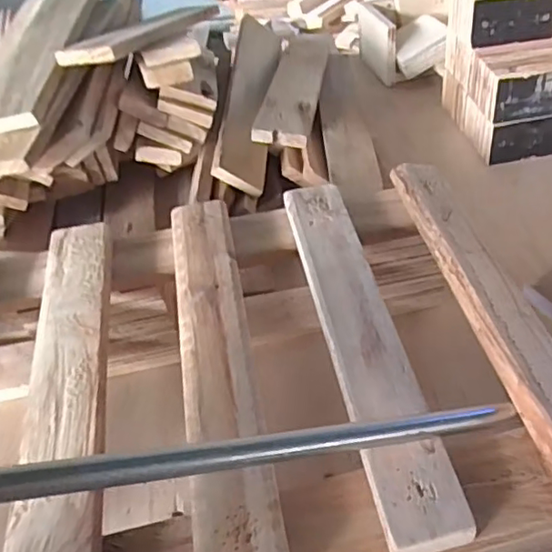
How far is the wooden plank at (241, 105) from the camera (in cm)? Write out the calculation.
Opposite edges: (263, 26), (235, 188)
Physical span: about 22.0 cm
Span in pixels = sqrt((263 - 235)^2 + (188 - 26)^2) = 164 px
Focal length: about 590 px
Depth = focal length * physical span / span in pixels = 590 * 22.0 / 164 = 79.1 cm
